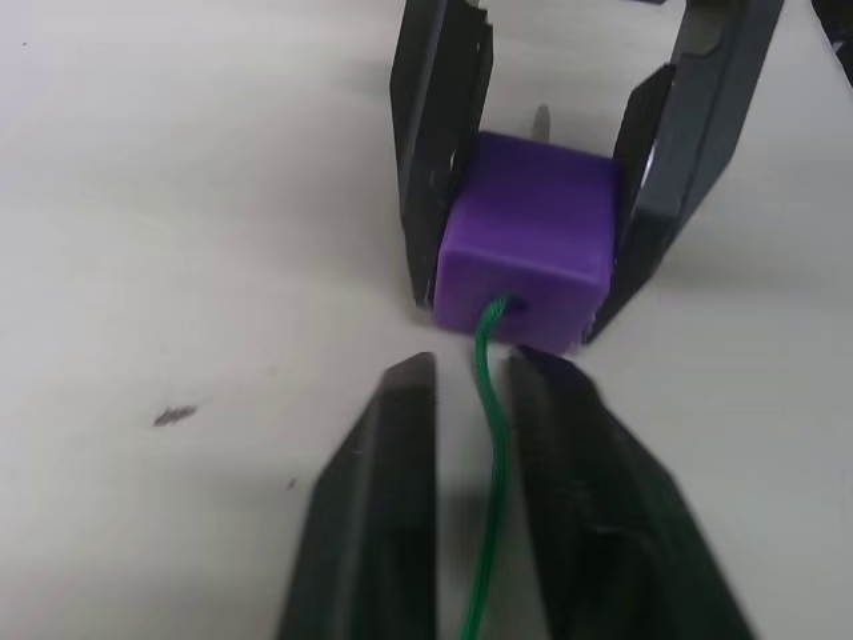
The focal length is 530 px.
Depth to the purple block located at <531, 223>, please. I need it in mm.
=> 90
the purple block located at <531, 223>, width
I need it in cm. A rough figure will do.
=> 3
